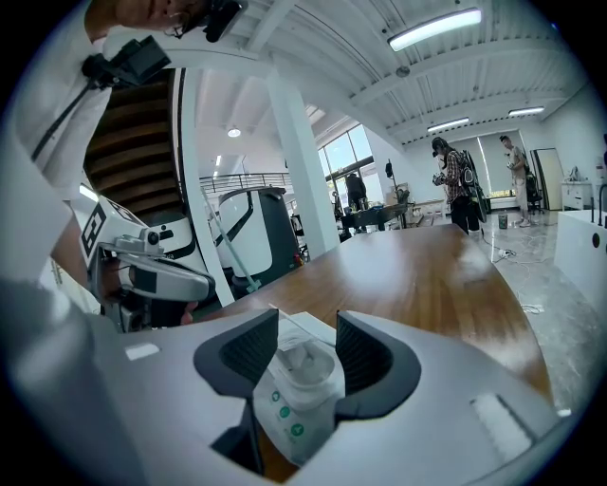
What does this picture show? A fisheye view from a gripper whose dark jaws are around a white packet with green markings at a wooden table, in a bright, white-walled room with several people in the background.
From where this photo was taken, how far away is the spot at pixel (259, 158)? Seen from the camera, the spot at pixel (259, 158) lies at a depth of 6.53 m.
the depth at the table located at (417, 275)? Along the camera's viewing axis, the table located at (417, 275) is 0.27 m out.
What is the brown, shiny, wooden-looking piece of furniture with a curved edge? A wooden table
